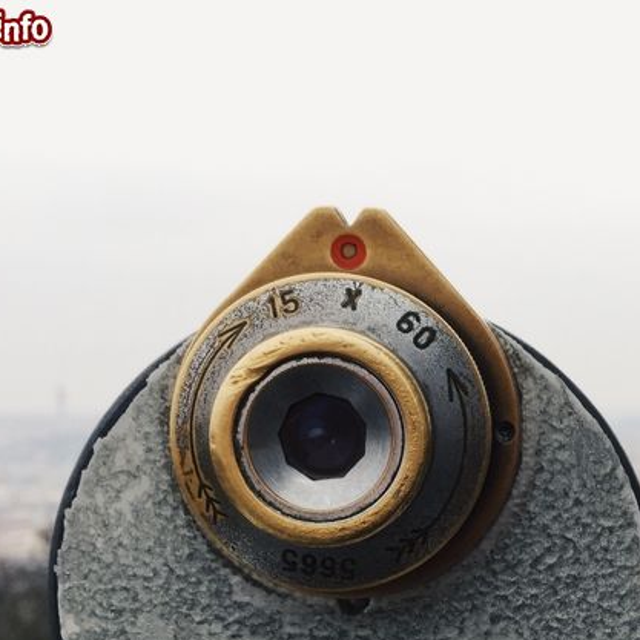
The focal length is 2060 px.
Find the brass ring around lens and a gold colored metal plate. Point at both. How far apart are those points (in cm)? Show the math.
Brass ring around lens: pixel (356, 356), depth ≈ 54.3 cm
Gold colored metal plate: pixel (455, 318), depth ≈ 56.6 cm
Difference across the image ≈ 2.8 cm
Depth difference = 56.6 - 54.3 = 2.3 cm
Distance = √(difference across the image² + depth difference²) = √(2.8² + 2.3²) = 3.6 cm
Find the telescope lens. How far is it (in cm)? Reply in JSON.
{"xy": [320, 438], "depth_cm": 55.8}
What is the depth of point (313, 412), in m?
0.555
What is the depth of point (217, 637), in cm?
58.2
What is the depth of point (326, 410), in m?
0.556
